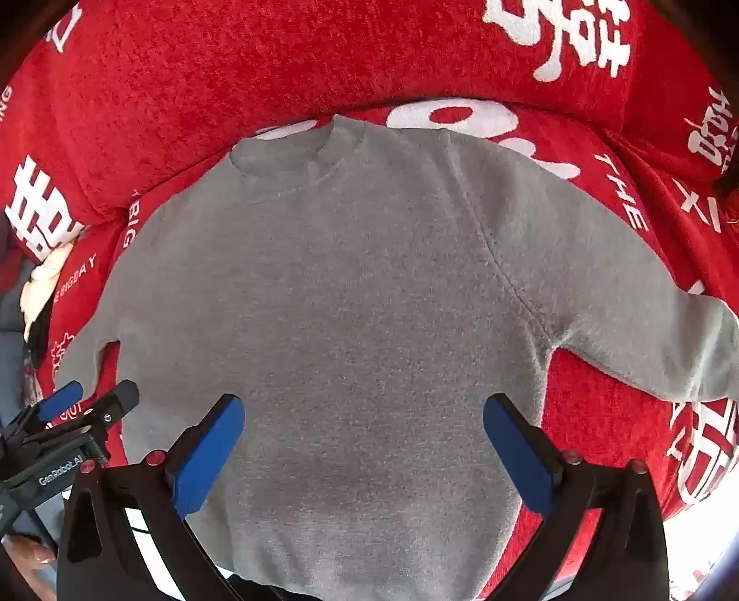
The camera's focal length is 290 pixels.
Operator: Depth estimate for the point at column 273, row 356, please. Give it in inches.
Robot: 8
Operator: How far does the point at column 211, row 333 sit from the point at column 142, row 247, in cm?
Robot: 18
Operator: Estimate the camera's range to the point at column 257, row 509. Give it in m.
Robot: 0.17
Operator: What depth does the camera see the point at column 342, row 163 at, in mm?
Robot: 224
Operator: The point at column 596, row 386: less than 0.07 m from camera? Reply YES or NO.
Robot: NO
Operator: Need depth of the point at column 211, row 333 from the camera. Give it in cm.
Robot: 22
